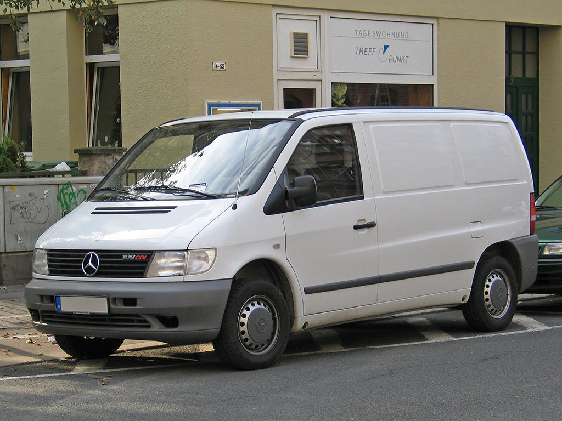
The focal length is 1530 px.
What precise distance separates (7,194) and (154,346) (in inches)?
262

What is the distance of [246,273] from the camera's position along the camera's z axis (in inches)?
453

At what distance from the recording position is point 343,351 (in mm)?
12916

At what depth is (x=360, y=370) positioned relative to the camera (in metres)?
11.4

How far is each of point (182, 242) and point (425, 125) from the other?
375 cm

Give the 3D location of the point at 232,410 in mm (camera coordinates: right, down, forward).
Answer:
(-296, 1223, 9322)

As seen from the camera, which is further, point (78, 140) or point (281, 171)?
point (78, 140)

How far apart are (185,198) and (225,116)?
168cm

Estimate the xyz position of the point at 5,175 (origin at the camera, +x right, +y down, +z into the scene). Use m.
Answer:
(-3.70, -0.47, 20.56)

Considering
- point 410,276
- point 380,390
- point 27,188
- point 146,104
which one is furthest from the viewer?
point 146,104

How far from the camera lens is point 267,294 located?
1116 cm

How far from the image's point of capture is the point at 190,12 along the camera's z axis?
82.9ft

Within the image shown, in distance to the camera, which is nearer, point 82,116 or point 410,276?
point 410,276

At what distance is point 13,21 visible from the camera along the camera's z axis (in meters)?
19.0

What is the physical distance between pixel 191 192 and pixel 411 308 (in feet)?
8.62

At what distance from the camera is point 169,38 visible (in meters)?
25.4

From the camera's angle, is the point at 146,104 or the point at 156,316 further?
the point at 146,104

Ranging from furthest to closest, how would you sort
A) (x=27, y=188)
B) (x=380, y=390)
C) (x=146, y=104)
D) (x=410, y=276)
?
(x=146, y=104)
(x=27, y=188)
(x=410, y=276)
(x=380, y=390)

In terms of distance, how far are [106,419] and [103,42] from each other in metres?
19.1

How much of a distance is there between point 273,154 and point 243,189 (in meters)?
0.50

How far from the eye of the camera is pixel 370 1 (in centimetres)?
2867

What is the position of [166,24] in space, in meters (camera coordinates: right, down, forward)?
(-1.91, -3.10, 25.44)

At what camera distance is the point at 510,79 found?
33.9m
